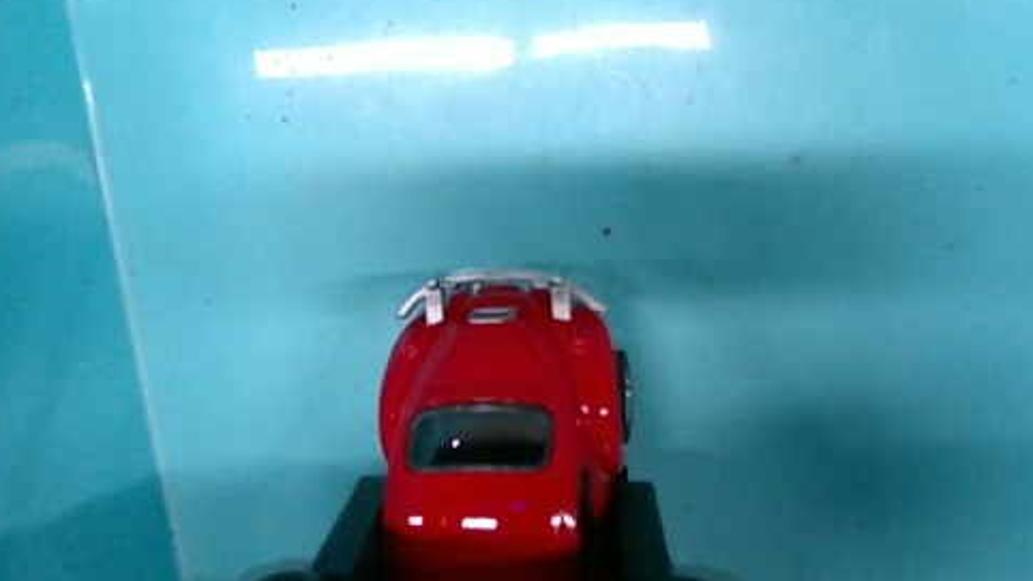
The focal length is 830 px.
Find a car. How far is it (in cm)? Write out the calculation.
Pixel: (500, 483)
Edge pixels: (382, 507), (614, 507)
Span in the image = 614 - 382 = 232 px
Real span ≈ 3.8 cm
Depth = focal length · real span / span in the image = 830 · 3.8 / 232 = 13.6 cm
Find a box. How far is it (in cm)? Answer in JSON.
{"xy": [903, 249], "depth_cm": 16.9}
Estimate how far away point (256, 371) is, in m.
0.18
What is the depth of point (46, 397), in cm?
15.5
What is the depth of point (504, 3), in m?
0.17
